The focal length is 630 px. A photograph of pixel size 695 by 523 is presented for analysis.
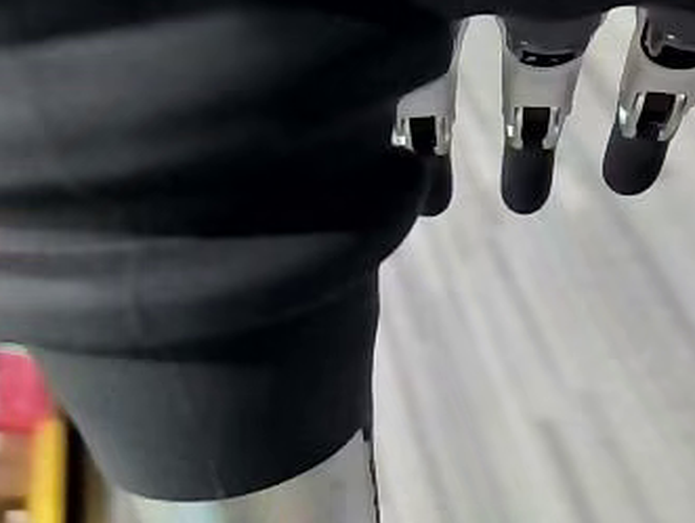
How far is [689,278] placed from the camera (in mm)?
676

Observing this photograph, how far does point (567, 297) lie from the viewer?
0.80 meters

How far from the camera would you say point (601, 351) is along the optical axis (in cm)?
73.6

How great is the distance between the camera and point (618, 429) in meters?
0.69

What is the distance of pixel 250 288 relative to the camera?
0.06 m

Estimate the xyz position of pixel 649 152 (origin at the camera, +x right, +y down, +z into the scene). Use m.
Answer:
(0.071, -0.026, 0.146)

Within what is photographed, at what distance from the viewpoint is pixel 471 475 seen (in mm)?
848

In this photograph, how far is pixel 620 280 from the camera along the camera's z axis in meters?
0.74

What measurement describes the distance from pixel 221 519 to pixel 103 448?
0.045 ft

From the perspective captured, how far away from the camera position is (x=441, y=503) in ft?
2.89

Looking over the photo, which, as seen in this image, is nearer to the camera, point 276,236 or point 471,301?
point 276,236

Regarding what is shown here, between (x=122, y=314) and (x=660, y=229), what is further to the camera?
(x=660, y=229)

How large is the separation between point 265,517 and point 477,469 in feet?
2.76

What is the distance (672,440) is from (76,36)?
72.0cm

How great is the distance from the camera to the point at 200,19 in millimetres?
48

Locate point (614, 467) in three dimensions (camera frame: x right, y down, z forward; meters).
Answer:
(0.306, 0.235, 0.677)

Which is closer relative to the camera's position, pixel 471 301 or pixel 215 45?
pixel 215 45

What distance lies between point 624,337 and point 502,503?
0.27 meters

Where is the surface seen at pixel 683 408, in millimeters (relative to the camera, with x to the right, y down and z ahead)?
(362, 156, 634)

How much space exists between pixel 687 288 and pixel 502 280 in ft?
0.90
